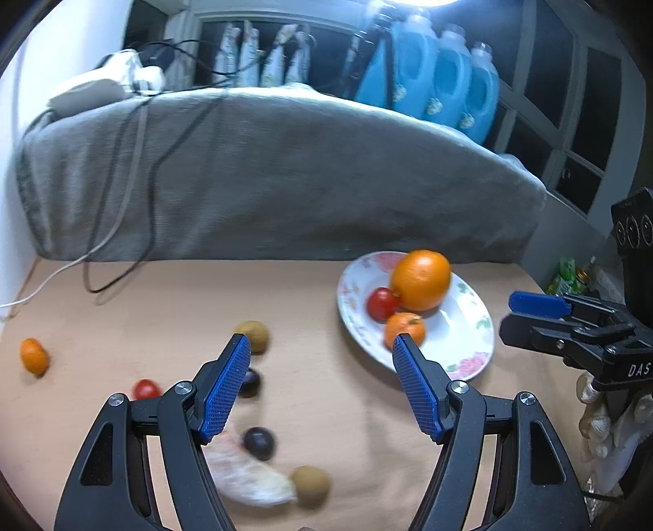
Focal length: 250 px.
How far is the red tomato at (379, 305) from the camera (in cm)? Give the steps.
Physical span ~ 3.2 cm
Edge pixels: (370, 315), (392, 293)
Span in pixels = sqrt((392 - 370)**2 + (315 - 293)**2) = 31 px
Depth = focal length * physical span / span in pixels = 250 * 3.2 / 31 = 25.8 cm
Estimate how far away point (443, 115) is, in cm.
43.7
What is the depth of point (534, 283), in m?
0.362
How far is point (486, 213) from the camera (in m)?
0.313
